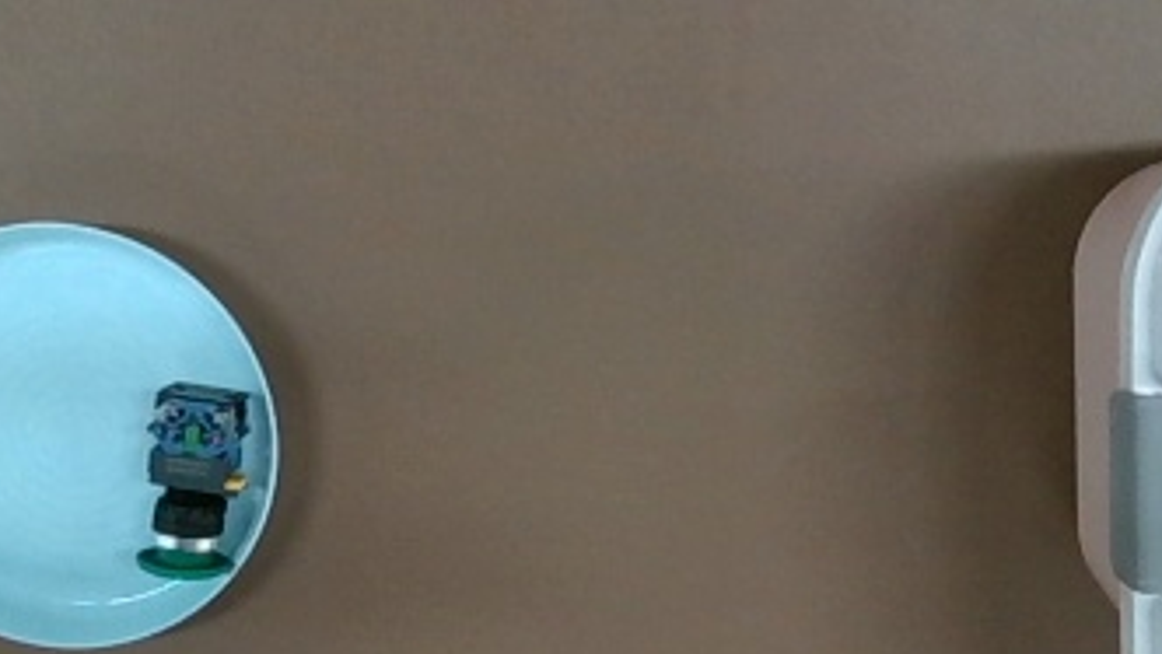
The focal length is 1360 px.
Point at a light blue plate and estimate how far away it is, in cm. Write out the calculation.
Location: (8, 368)
Endpoints: (61, 225), (61, 645)
Size in the image = 645 - 225 = 420 px
Real size ≈ 18.1 cm
Depth = focal length * real size / size in the image = 1360 * 18.1 / 420 = 58.6 cm
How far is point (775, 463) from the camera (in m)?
0.59
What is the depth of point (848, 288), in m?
0.57
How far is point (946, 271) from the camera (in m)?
0.57
